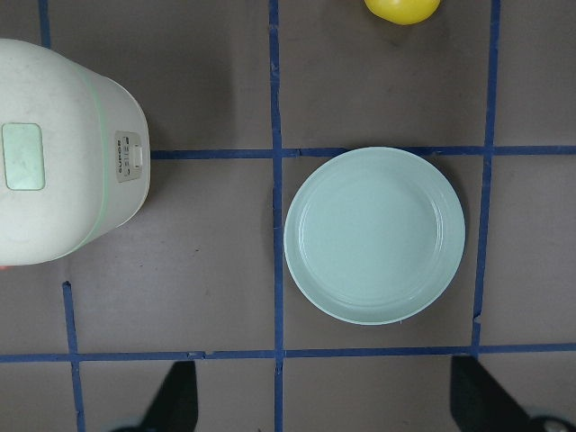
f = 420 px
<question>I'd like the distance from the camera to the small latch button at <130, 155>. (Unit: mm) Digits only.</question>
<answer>375</answer>
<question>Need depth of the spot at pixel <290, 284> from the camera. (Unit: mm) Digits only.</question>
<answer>496</answer>
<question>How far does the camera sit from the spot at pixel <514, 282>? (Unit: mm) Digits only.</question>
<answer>500</answer>
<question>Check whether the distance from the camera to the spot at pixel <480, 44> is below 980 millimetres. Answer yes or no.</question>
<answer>Yes</answer>
